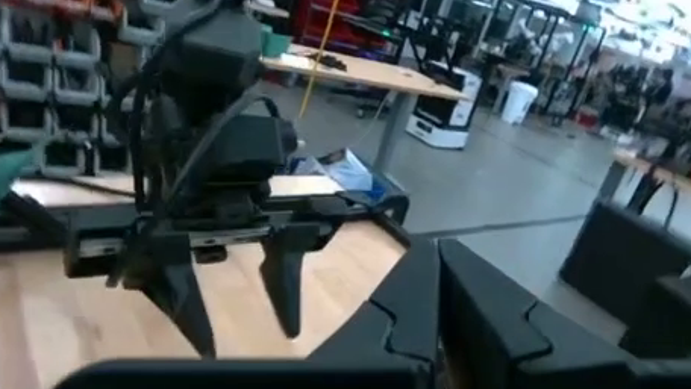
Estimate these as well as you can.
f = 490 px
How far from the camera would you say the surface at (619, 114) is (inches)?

Looks like 204 inches.

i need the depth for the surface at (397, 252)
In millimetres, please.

It's about 823 millimetres away.

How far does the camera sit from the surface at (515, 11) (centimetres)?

Estimated at 544 centimetres.

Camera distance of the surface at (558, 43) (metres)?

I'd estimate 5.45 metres.

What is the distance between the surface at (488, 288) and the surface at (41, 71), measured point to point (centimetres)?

Roughly 229 centimetres.

